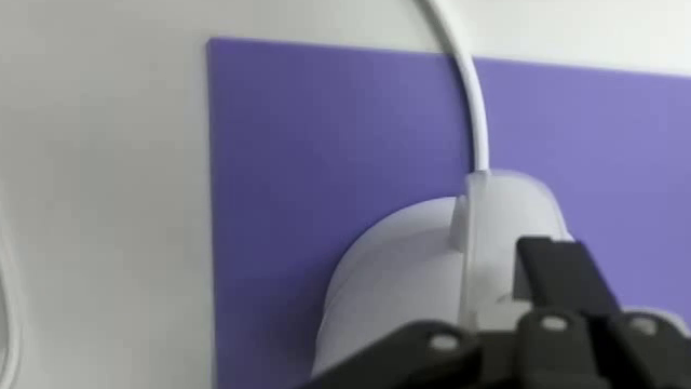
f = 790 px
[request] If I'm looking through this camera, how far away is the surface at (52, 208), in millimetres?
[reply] 384
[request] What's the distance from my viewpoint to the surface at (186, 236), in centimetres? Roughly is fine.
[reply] 38
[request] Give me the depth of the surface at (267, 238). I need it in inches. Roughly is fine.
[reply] 15
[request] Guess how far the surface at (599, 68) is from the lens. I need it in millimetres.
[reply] 324
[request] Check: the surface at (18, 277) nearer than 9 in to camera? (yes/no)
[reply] No
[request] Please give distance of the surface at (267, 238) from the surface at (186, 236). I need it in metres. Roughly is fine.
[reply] 0.04
